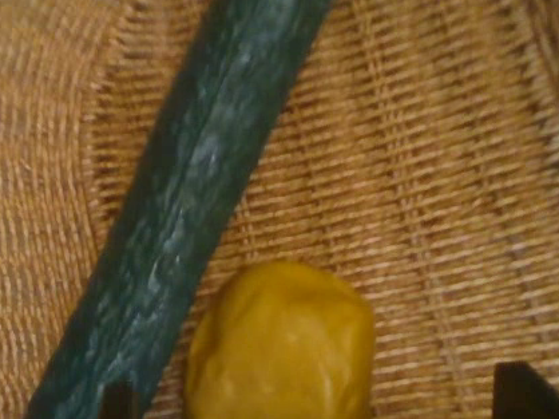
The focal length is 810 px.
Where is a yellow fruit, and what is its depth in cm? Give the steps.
Location: (282, 384)
Edges: (184, 389), (369, 405)
Size in the image = sqrt((369 - 184)^2 + (405 - 389)^2) = 186 px
True size ≈ 5.7 cm
Distance = focal length * true size / size in the image = 810 * 5.7 / 186 = 24.8 cm
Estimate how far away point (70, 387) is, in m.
0.243
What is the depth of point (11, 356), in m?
0.285
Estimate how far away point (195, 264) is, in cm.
25.6
